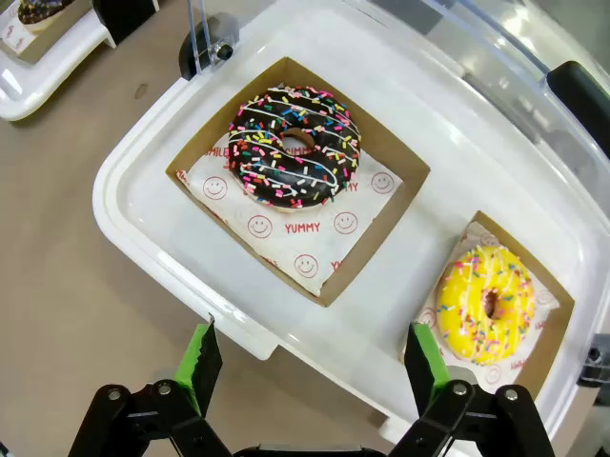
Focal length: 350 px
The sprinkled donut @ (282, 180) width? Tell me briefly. It's about 0.089 m across.
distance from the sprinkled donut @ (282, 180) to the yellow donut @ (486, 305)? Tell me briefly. Roughly 0.182 m in a straight line.
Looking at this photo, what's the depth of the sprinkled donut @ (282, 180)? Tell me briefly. 0.217 m, roughly.
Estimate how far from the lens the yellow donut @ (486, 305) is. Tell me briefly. 0.242 m.
